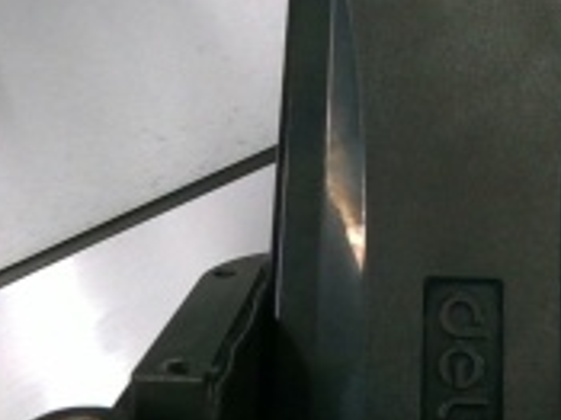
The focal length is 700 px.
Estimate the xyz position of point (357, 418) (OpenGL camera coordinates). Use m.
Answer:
(0.008, -0.022, -0.073)

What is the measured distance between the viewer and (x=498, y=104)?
0.08 m

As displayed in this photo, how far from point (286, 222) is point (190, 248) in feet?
0.21

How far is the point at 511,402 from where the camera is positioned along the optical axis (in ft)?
0.23

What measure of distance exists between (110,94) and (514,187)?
10.4 cm

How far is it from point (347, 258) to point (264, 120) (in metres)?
0.08

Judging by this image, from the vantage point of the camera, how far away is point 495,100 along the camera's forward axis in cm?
8.0

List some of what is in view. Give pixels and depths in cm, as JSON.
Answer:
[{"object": "black whiteboard eraser", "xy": [453, 267], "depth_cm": 7.5}]

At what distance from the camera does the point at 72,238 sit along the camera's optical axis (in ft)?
0.48

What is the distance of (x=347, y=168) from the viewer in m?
0.08

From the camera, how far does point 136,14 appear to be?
16.3 cm

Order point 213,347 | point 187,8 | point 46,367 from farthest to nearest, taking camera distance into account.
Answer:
1. point 187,8
2. point 46,367
3. point 213,347

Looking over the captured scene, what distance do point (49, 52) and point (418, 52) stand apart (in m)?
0.10

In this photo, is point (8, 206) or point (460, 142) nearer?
point (460, 142)

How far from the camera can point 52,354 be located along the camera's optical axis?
0.457 ft

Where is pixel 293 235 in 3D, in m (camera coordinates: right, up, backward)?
(0.002, -0.003, -0.079)

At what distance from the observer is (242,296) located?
0.260ft

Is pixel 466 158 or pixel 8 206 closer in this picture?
pixel 466 158
